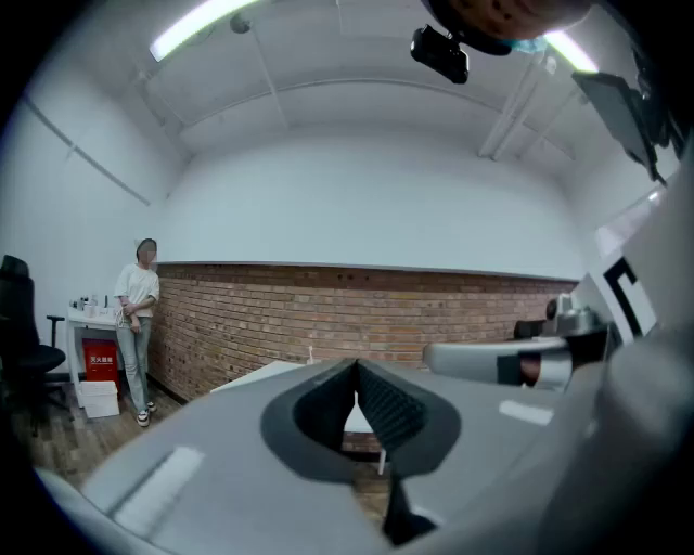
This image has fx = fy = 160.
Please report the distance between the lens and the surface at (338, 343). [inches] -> approx. 39.7 inches
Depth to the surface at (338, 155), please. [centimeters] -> approx. 124.5 centimeters
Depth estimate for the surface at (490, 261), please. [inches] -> approx. 37.5 inches
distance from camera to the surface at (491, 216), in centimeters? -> approx. 103.7 centimeters
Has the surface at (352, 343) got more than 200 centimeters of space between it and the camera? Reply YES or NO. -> NO
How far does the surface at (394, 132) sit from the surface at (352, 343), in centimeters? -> approx. 195.6 centimeters
